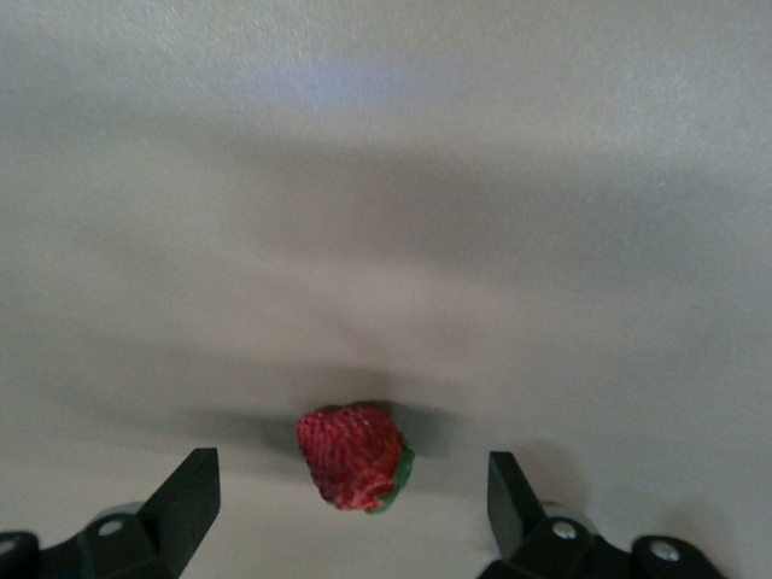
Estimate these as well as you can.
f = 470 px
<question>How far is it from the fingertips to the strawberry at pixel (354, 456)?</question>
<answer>approx. 24 mm</answer>
